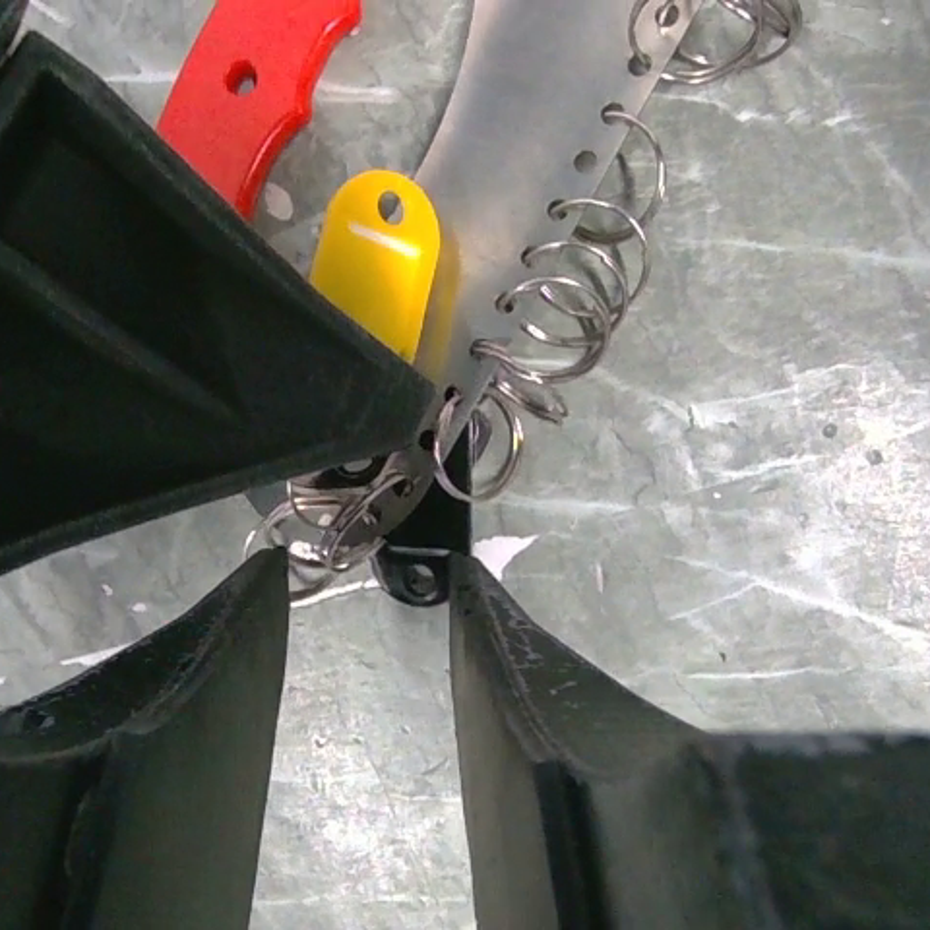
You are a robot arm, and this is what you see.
Which way would a fan aimed from the red curved strip at (252, 88) at the silvery perforated strip at (533, 146) push the air, right or left as seen by the camera?
right

Suppose the lens faces south horizontally: is the red curved strip at (252, 88) more to the east or west of the image centre?
east

Viewing this photo the right way up, on which side of the silvery perforated strip at (533, 146) does the yellow tag at (378, 237) appear: right or left?
left

